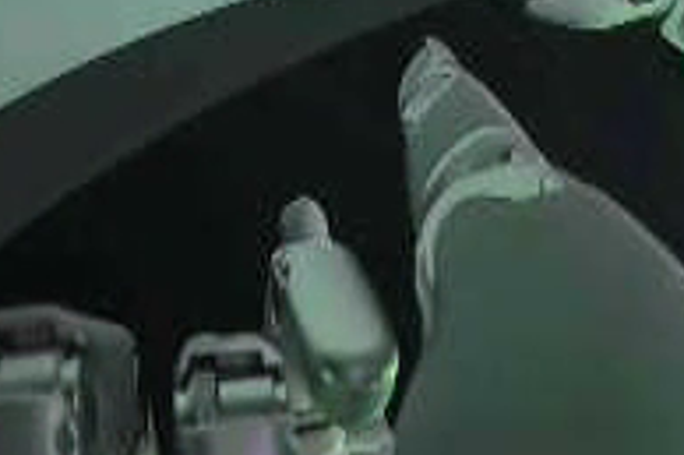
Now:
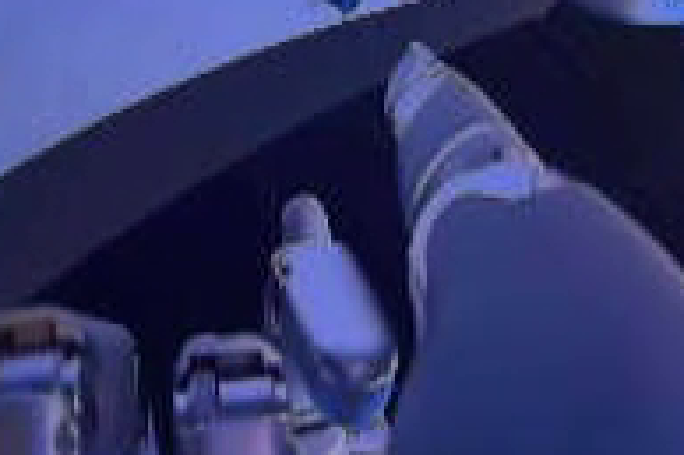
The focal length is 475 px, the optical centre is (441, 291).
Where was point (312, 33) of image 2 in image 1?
[240, 1]
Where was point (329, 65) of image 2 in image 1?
[262, 32]
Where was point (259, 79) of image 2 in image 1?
[187, 48]
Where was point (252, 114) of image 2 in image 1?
[181, 83]
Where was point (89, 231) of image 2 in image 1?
[18, 204]
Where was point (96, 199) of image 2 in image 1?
[24, 173]
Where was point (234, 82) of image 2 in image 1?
[160, 53]
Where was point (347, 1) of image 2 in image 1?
out of view
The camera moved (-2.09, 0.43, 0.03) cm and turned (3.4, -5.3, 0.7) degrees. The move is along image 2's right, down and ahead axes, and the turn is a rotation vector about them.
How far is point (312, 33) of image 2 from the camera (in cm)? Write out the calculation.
In image 1: (240, 1)
Lens distortion: too large to triangulate
Depth by eye: about 29.8 cm
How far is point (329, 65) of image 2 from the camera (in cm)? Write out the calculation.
In image 1: (262, 32)
Lens distortion: too large to triangulate
Depth by eye: about 35.5 cm
